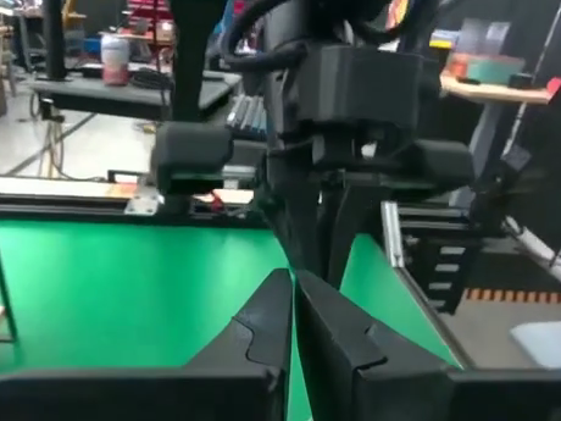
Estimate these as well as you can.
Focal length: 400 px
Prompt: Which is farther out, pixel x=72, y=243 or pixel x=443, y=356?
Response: pixel x=72, y=243

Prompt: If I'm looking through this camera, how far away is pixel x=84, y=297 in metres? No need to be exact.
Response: 0.5

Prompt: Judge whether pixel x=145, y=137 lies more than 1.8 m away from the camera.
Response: Yes

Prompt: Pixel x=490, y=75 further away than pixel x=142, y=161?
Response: No

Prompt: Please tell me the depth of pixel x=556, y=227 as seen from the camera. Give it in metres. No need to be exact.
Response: 2.6

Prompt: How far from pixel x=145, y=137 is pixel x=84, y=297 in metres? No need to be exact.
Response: 3.3

